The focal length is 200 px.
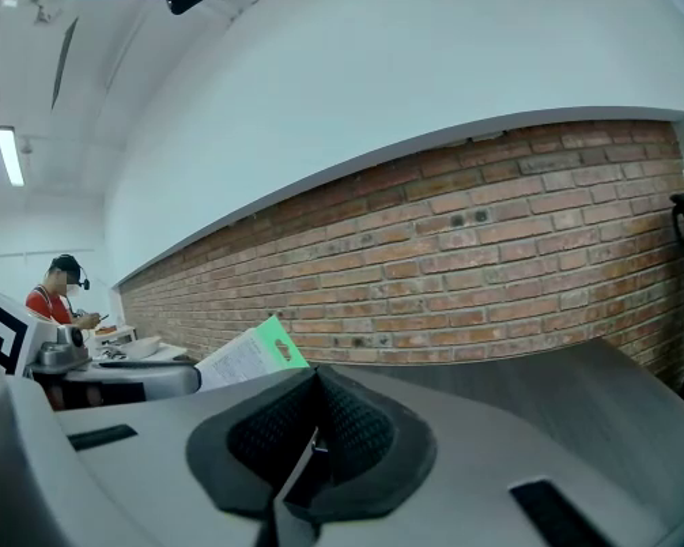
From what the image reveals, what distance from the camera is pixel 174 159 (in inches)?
35.59

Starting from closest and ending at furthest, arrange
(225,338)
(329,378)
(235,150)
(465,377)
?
(329,378), (465,377), (235,150), (225,338)

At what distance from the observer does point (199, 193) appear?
0.821m

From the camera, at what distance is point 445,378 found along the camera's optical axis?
0.550m

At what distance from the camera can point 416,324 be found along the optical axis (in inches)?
25.63

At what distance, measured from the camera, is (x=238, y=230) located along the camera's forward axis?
36.10 inches

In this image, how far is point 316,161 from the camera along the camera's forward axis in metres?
0.572

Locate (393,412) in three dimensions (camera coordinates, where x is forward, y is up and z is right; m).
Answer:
(0.066, -0.050, 0.019)

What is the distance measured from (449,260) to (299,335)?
0.636 m

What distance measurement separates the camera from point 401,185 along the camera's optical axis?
61.6 centimetres

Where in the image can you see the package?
(248, 357)

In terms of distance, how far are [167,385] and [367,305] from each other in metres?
0.636

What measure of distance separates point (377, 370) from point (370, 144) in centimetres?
71.0

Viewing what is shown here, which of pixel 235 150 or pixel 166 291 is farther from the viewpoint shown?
pixel 166 291

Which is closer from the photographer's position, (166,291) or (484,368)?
(484,368)

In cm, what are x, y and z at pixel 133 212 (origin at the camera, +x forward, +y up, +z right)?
(129.9, 54.7, -191.1)

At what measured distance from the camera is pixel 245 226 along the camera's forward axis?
894 millimetres

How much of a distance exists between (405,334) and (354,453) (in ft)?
2.109
